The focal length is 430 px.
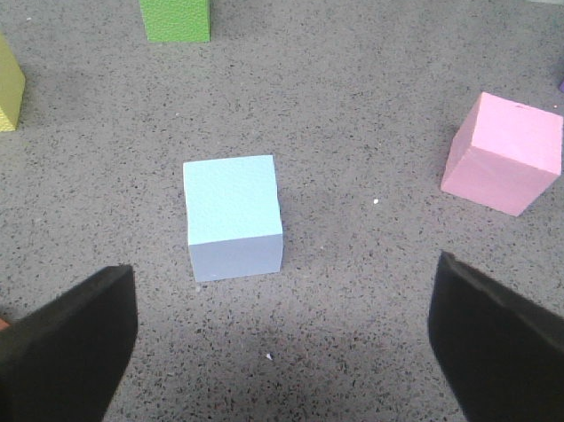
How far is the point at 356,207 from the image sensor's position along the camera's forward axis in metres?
0.347

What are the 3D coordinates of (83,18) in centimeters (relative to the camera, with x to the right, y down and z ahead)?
(-20.4, -19.9, 44.5)

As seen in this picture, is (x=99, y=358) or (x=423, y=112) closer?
(x=99, y=358)

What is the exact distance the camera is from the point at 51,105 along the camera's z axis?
0.383 metres

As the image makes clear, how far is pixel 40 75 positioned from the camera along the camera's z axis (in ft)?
1.312

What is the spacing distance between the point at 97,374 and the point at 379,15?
19.11 inches

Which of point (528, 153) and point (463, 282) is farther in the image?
point (528, 153)

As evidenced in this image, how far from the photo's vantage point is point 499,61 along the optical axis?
44.6 cm

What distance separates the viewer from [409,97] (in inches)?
16.27

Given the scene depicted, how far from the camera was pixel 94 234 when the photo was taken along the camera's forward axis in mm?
323

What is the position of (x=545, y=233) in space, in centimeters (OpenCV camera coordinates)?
(20.7, 1.8, 34.5)

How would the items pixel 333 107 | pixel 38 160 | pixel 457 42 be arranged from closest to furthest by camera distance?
pixel 38 160 → pixel 333 107 → pixel 457 42

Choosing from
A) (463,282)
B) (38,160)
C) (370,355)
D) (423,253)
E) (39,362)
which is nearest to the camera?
(39,362)

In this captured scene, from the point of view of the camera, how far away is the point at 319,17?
0.469 m

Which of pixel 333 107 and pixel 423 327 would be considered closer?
pixel 423 327

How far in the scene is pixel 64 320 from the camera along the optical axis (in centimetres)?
7.3

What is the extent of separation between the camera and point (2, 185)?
33.9 cm

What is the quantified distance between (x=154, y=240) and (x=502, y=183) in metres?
0.262

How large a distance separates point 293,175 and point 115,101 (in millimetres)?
176

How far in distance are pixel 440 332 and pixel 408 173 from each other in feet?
0.934

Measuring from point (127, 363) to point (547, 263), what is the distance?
0.332m

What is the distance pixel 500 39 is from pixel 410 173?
0.222 metres

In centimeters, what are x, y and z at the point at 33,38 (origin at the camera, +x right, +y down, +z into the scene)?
(-24.5, -17.0, 42.5)
